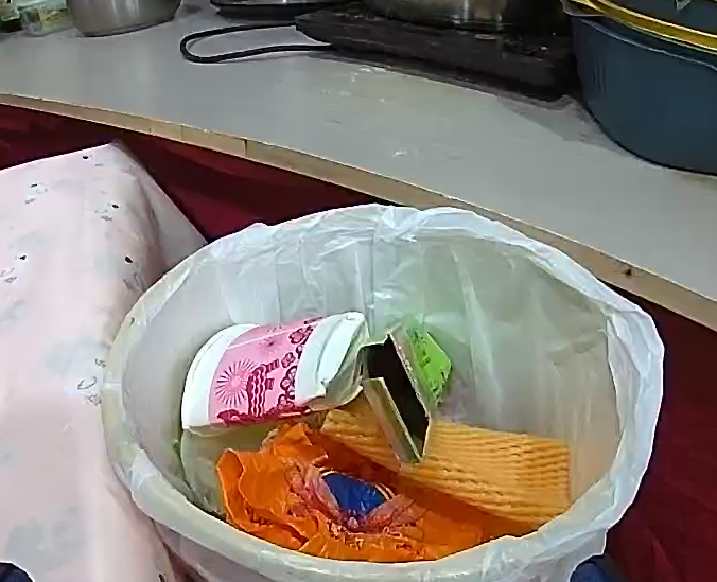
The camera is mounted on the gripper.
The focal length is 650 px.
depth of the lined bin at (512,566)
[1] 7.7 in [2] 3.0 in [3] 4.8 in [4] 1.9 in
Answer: [1]
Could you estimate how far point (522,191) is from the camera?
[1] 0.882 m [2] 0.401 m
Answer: [2]
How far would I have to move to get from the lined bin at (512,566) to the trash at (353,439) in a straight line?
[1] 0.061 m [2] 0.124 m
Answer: [2]
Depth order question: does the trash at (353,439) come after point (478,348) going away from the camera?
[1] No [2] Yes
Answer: [1]
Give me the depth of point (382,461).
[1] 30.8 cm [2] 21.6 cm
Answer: [1]
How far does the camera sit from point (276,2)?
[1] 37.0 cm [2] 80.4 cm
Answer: [2]
